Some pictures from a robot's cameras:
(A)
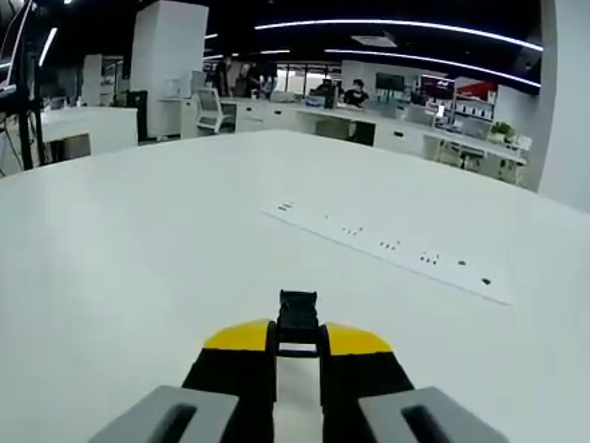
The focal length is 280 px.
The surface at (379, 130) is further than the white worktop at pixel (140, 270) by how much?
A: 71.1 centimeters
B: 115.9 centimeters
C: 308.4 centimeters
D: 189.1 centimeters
D
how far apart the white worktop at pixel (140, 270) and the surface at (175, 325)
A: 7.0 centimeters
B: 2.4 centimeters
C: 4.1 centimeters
A
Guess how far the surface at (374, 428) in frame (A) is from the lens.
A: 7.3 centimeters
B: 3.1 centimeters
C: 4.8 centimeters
C
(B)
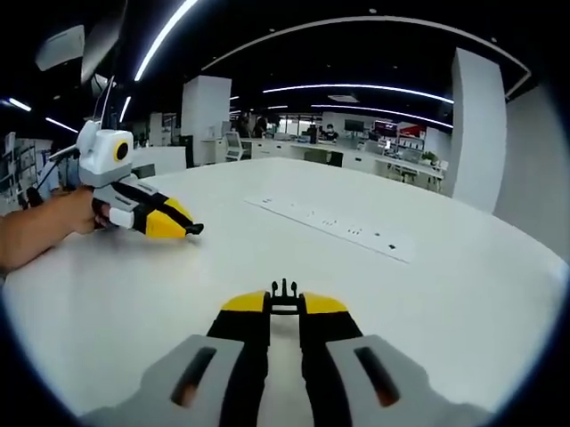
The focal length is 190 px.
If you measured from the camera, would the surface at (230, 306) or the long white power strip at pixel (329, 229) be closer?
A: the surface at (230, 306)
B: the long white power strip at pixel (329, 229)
A
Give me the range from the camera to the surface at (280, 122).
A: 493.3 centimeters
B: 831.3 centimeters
A
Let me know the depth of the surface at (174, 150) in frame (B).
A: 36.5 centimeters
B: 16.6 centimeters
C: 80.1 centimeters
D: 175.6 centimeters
D
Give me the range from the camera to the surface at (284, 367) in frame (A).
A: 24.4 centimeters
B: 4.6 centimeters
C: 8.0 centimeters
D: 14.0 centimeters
D
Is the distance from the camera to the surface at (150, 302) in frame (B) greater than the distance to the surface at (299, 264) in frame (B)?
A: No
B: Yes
A
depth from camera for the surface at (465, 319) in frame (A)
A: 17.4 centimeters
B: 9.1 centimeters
A
